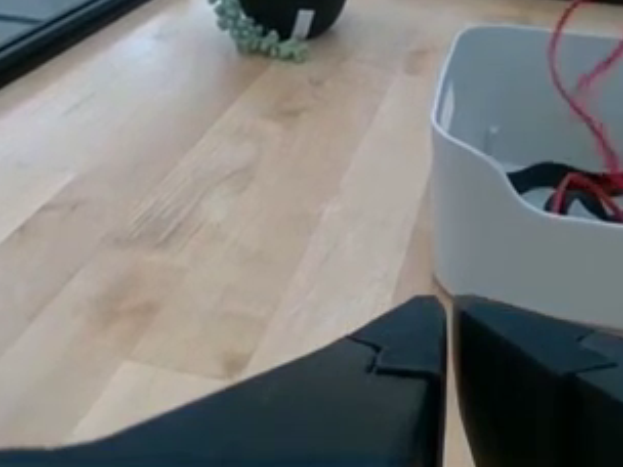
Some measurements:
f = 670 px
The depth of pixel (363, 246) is 0.327 m.
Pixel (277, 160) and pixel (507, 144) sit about 0.134 m from each other.
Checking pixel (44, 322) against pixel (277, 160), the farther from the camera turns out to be pixel (277, 160).
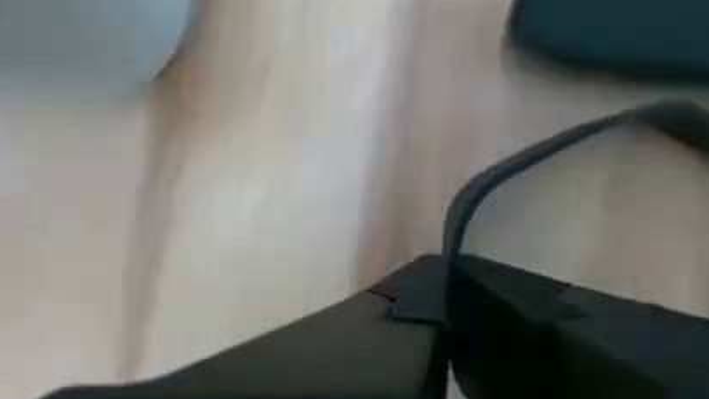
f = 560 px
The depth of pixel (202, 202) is 0.121 m.
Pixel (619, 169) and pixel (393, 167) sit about 0.044 m from each other.
